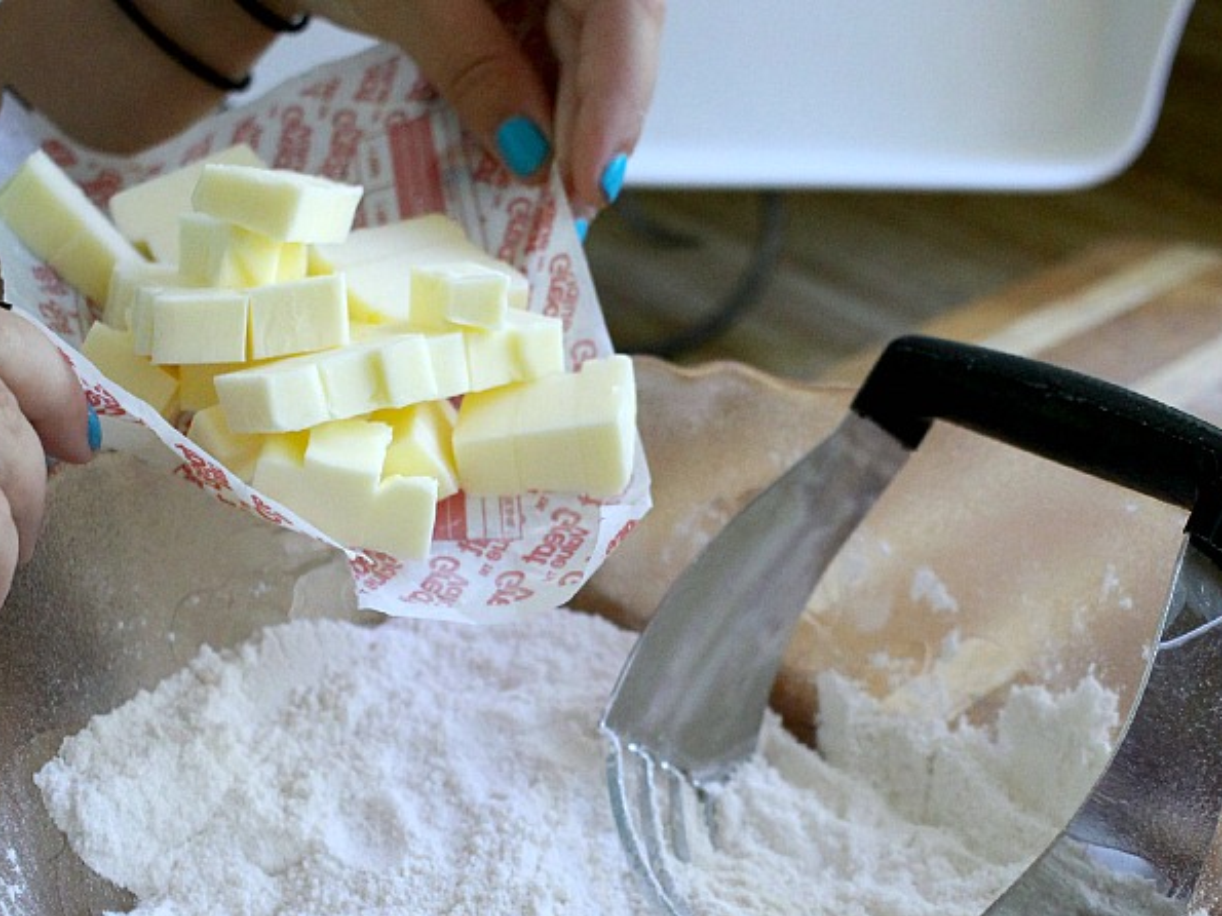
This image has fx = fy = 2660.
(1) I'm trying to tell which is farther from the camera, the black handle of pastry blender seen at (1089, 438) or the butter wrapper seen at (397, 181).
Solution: I'd go with the butter wrapper.
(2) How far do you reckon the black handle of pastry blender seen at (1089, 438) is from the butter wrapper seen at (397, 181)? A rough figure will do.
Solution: Close to 0.19 meters.
